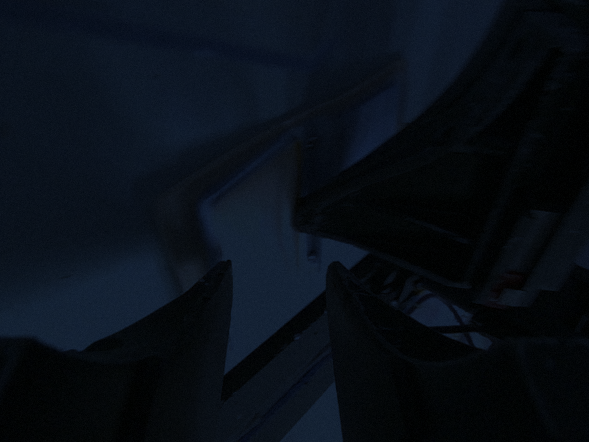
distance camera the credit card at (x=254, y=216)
0.173 m
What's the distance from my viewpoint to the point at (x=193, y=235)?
0.149 m
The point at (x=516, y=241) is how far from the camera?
0.135 m
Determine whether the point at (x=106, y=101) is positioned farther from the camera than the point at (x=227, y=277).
Nope
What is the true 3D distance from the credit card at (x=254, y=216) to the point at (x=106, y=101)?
0.083 m
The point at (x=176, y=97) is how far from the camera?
0.118 m
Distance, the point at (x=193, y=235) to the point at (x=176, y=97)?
0.053 m
